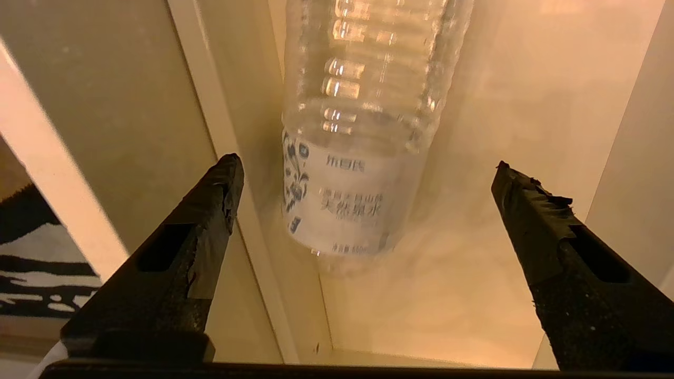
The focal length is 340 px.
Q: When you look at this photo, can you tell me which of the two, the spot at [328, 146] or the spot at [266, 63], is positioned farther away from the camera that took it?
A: The spot at [266, 63] lies farther out.
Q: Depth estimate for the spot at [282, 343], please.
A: It's about 23 cm away.
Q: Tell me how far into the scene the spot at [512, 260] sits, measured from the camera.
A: Estimated at 26 cm.
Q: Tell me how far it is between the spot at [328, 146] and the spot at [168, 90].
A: They're about 7 cm apart.
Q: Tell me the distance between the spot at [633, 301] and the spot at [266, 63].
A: Roughly 18 cm in a straight line.
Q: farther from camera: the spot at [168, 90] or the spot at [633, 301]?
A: The spot at [168, 90] lies farther out.
